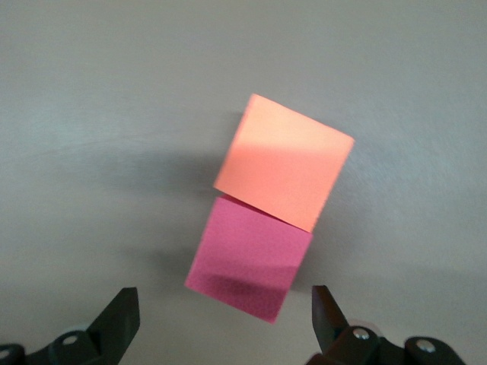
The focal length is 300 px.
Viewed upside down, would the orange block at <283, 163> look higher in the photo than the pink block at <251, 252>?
No
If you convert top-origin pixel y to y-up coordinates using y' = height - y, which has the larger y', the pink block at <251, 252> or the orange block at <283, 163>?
The orange block
